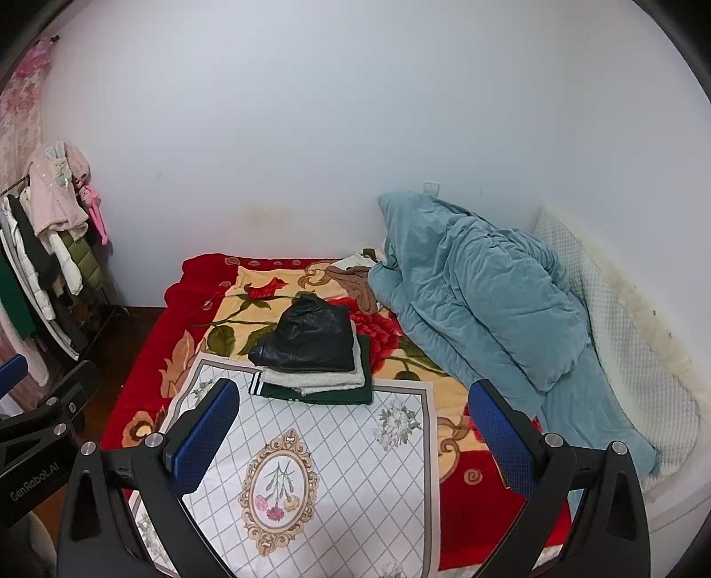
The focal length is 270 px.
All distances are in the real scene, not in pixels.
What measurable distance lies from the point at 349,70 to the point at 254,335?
3.899 feet

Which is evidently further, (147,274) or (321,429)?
(147,274)

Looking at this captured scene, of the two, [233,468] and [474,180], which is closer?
[233,468]

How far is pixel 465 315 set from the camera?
0.894m

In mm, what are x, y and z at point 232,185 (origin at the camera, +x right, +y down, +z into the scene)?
(-572, -578, 1172)

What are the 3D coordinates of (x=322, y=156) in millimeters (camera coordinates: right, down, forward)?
(-114, -660, 1103)

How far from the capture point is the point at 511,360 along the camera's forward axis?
763mm

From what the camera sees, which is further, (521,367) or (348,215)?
(348,215)

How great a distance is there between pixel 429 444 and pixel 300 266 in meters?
1.054

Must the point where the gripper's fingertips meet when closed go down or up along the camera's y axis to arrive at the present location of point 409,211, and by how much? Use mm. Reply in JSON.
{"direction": "up", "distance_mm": 417}

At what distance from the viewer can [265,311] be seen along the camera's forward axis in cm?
113.4

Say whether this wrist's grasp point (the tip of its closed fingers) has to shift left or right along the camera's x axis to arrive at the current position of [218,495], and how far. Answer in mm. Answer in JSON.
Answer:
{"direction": "left", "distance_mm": 352}

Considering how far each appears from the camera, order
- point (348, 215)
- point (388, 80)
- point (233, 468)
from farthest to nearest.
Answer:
point (348, 215) > point (388, 80) > point (233, 468)

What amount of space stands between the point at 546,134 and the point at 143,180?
2206 mm

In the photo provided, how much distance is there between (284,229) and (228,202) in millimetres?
331

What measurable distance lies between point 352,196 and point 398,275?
1.456ft

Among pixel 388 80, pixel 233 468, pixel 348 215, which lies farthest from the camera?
pixel 348 215

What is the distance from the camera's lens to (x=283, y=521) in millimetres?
513

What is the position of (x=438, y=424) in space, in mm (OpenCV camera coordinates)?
(284, 383, 754)

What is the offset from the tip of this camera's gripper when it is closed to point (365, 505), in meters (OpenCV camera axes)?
(0.043, 0.494, 0.433)

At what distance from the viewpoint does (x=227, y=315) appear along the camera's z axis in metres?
1.104

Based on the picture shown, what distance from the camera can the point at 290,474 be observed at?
0.622 m

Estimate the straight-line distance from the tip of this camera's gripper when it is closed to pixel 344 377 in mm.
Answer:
661

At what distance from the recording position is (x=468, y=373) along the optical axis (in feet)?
2.778

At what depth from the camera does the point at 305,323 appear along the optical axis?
2.668 feet

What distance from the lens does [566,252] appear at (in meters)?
0.992

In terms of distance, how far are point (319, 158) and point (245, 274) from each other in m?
0.688
